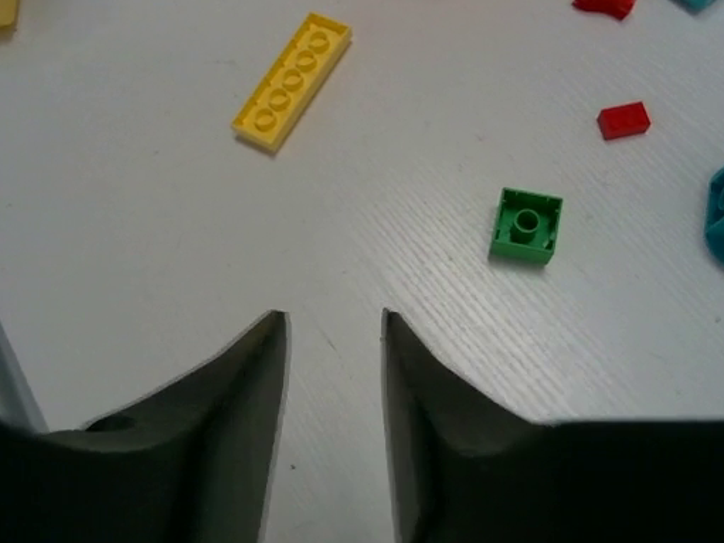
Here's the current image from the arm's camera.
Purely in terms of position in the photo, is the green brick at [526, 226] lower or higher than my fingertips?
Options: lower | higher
higher
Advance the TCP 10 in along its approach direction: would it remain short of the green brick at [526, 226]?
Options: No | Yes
No
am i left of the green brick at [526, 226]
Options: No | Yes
Yes
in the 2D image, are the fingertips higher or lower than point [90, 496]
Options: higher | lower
higher
